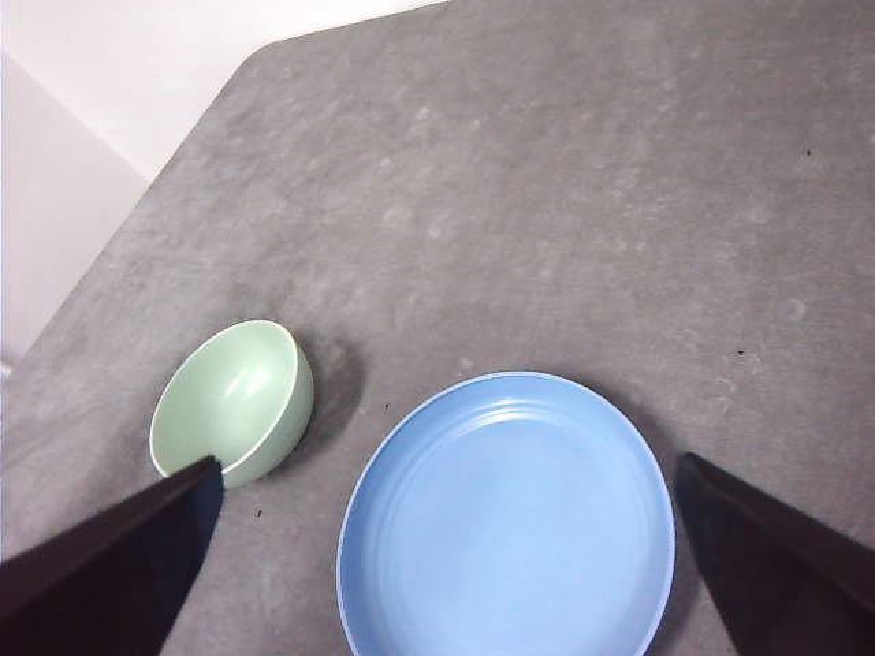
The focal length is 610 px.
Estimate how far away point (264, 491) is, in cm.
46.1
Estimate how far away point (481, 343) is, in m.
0.447
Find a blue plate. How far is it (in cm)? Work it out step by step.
Location: (509, 529)
Opposite edges: (346, 513), (671, 513)
Size in pixels = 671 - 346 = 325 px
Physical size ≈ 19.2 cm
Distance = focal length · physical size / size in pixels = 610 · 19.2 / 325 = 36.0 cm
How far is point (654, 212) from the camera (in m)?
0.443
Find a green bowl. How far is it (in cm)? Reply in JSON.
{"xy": [235, 403], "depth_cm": 52.8}
